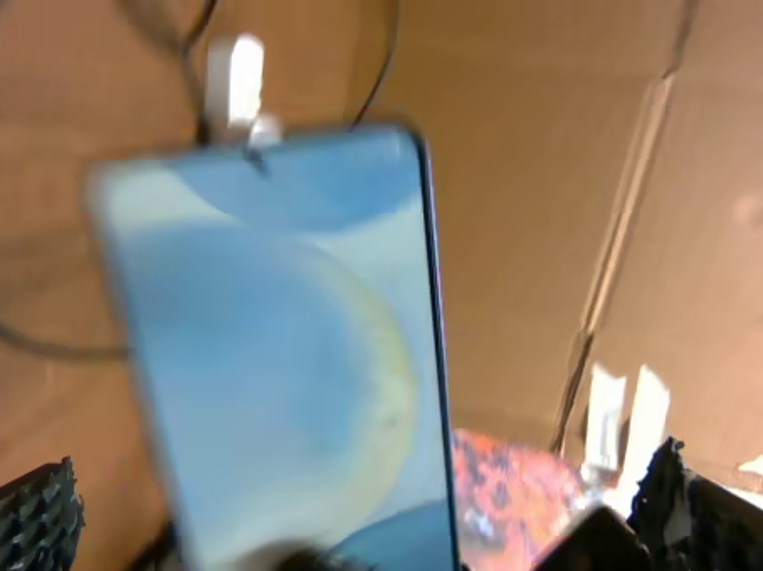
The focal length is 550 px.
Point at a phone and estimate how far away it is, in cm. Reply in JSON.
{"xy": [269, 240], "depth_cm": 13.5}
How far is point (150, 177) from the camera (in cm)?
12.2
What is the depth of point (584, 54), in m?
0.747
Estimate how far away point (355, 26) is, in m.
0.796
